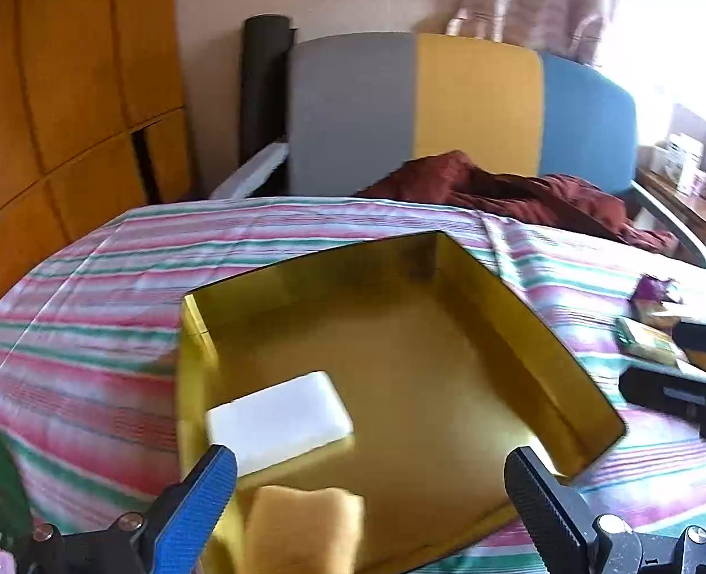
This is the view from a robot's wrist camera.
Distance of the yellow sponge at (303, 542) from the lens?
~14.3 cm
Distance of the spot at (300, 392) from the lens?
~25.1 cm
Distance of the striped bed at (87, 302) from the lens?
~40.7 cm
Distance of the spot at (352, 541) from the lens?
~15.4 cm
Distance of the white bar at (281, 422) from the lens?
~22.7 cm
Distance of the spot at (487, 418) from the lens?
~24.3 cm
